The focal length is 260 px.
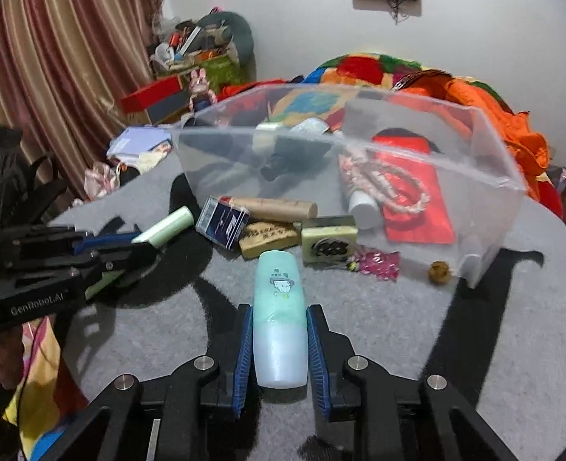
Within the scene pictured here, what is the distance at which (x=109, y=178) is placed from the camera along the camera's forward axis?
0.727 meters

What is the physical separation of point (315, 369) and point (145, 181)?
0.298 meters

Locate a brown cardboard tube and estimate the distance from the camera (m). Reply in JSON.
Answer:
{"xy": [273, 209], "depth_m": 0.178}

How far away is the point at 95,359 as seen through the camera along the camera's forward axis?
118mm

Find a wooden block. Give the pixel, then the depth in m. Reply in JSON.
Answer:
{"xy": [267, 234], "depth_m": 0.176}

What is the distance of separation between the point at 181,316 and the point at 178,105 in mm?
1322

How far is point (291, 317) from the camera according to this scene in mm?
111

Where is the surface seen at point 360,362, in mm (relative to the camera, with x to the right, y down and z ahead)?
(25, 42, 75)

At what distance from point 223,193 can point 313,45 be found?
1.761 m

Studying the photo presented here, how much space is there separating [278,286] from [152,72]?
7.169 feet

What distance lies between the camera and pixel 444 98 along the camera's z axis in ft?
1.334

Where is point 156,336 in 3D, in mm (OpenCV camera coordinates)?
(-74, 61, 132)

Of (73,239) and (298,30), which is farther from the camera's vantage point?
(298,30)

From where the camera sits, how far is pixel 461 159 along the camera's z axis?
223 mm

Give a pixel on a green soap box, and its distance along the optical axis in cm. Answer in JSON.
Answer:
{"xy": [329, 239], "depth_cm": 15.4}

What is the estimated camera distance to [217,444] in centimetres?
8.6

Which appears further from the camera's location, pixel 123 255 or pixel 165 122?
pixel 165 122

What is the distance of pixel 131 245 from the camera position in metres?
0.157

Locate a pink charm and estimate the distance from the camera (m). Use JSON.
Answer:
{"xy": [377, 262], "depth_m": 0.153}

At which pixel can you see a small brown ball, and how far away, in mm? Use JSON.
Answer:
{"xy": [439, 271], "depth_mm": 141}

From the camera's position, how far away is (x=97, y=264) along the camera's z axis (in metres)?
0.125

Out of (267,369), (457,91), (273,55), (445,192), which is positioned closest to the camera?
(267,369)

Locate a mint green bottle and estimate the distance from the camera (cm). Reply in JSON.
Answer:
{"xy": [280, 319], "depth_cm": 10.9}
